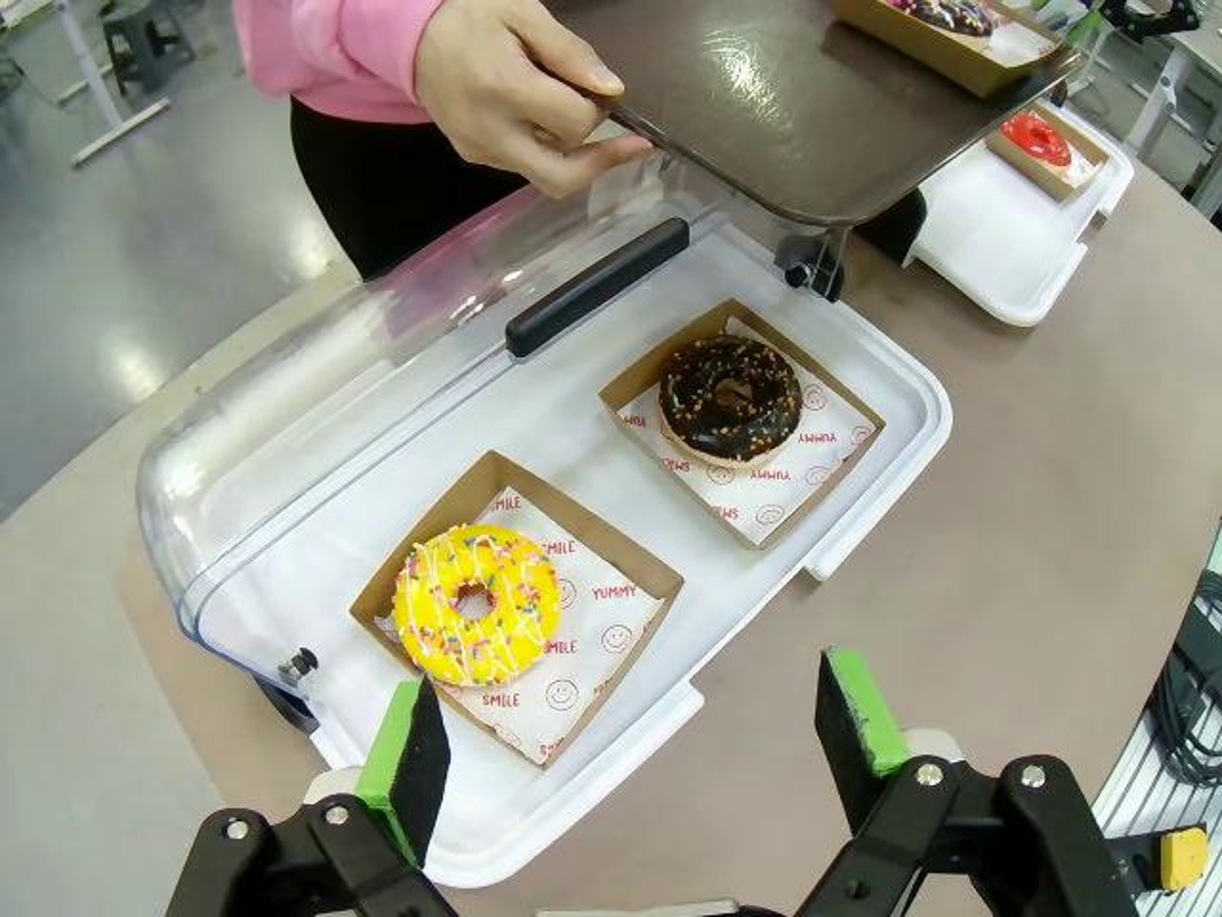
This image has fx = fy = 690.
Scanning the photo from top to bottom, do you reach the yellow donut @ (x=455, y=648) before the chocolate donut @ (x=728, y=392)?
no

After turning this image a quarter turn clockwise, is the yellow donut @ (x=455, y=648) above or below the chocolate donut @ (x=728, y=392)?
above

